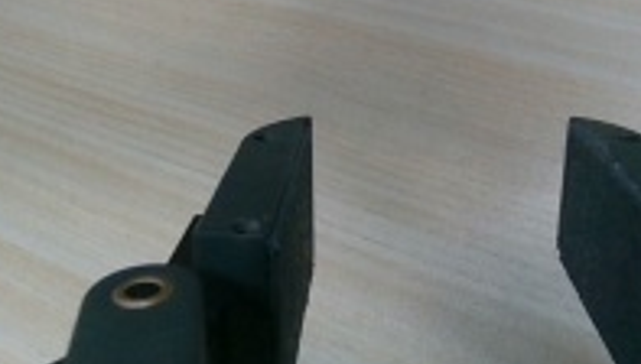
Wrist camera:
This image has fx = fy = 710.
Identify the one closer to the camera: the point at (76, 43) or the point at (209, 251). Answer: point at (209, 251)
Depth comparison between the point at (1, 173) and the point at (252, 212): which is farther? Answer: point at (1, 173)
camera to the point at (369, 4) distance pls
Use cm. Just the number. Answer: 17.5
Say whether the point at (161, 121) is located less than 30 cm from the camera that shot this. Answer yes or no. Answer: yes
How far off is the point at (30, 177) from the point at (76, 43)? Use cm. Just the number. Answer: 4.1
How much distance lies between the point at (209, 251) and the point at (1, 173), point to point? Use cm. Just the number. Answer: 13.1
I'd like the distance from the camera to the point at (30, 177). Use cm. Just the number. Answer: 18.1
